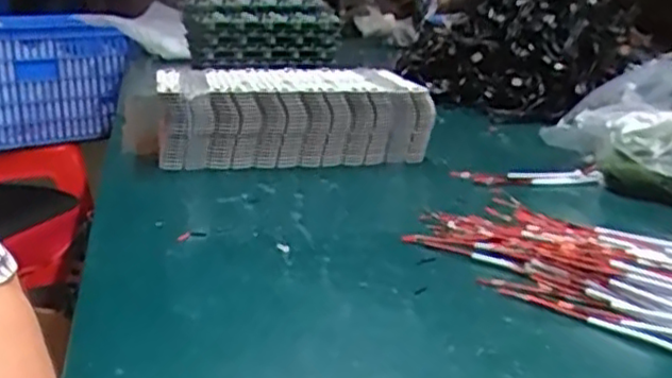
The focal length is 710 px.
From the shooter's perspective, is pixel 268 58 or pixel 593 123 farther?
pixel 268 58

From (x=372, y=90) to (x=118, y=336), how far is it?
0.441m

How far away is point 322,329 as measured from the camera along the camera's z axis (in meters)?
0.435

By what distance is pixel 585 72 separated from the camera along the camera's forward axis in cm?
92.5

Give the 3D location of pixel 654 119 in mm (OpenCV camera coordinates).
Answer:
(306, -67, 684)

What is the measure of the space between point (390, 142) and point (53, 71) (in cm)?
120.3

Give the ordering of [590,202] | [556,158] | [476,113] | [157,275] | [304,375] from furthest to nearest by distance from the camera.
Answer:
1. [476,113]
2. [556,158]
3. [590,202]
4. [157,275]
5. [304,375]

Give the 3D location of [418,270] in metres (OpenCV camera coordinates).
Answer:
(0.061, 0.060, 0.523)

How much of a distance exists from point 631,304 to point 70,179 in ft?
4.882

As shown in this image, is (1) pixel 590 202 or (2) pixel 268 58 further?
(2) pixel 268 58

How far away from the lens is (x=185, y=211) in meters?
0.626

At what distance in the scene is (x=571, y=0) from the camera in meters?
1.000

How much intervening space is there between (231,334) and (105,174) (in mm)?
315

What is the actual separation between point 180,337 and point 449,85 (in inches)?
30.32

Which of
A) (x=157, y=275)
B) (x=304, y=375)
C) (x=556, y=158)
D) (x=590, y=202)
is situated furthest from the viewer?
(x=556, y=158)

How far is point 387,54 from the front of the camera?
160.6 cm

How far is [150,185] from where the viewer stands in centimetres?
68.8

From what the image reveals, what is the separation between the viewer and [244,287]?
0.484 m

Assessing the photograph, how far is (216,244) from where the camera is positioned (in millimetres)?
557

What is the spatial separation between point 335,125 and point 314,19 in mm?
368

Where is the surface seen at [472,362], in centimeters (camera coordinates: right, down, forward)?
(7.8, 9.9, 40.6)

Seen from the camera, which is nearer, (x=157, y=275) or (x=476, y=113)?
(x=157, y=275)

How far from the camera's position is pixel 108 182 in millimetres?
665
